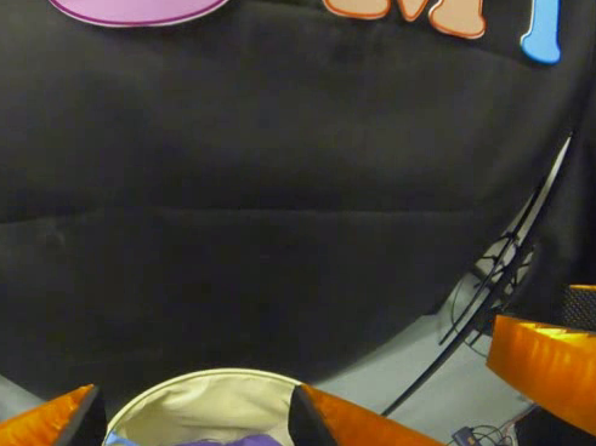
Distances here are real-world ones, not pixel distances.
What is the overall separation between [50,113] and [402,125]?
502mm

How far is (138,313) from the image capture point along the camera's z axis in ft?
2.062

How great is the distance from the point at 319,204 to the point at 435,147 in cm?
22.8

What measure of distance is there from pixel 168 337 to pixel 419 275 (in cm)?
55.6

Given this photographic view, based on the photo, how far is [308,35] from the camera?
0.475 m

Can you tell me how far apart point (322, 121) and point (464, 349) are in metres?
1.197

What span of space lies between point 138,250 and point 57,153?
214 millimetres

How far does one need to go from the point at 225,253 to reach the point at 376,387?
2.728 feet

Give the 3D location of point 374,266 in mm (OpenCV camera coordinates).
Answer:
(156, 96, 766)

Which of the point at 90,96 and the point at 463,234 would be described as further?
the point at 463,234

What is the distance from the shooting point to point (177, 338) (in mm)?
700

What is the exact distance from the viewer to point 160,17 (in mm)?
388

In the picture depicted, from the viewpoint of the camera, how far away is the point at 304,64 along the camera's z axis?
49.9cm

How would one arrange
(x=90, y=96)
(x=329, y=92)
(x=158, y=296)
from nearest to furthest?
1. (x=90, y=96)
2. (x=329, y=92)
3. (x=158, y=296)

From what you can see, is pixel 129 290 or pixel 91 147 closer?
pixel 91 147

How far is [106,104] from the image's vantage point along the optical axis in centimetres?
42.3

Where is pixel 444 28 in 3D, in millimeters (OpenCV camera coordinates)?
(246, -327, 497)

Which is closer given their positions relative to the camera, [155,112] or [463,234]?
[155,112]

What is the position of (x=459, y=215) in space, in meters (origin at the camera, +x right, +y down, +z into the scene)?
(0.342, -0.018, 0.767)

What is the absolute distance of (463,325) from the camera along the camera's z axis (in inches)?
52.36

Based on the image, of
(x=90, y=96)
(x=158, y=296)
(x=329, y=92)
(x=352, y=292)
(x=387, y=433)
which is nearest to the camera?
(x=387, y=433)

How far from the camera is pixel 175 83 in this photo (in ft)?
1.464

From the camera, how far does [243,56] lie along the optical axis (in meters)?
0.463
